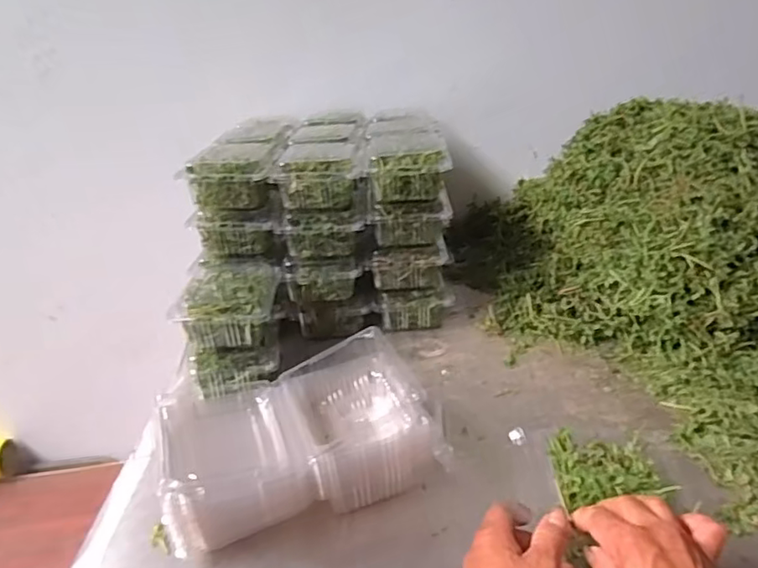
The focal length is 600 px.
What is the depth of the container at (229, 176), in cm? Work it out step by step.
Opposite edges: (183, 169), (270, 169)
Actual size ~ 11.6 cm
Apparent size = 270 - 183 = 87 px
Distance = focal length * actual size / apparent size = 600 * 11.6 / 87 = 80.0 cm
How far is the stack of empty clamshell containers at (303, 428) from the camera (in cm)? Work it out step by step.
Opposite edges: (159, 488), (440, 409)
Actual size ~ 27.9 cm
Apparent size = sqrt((440 - 159)**2 + (488 - 409)**2) = 292 px
Distance = focal length * actual size / apparent size = 600 * 27.9 / 292 = 57.3 cm
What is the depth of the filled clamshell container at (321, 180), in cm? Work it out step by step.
Opposite edges: (276, 178), (357, 178)
Actual size ~ 10.8 cm
Apparent size = 357 - 276 = 81 px
Distance = focal length * actual size / apparent size = 600 * 10.8 / 81 = 80.0 cm
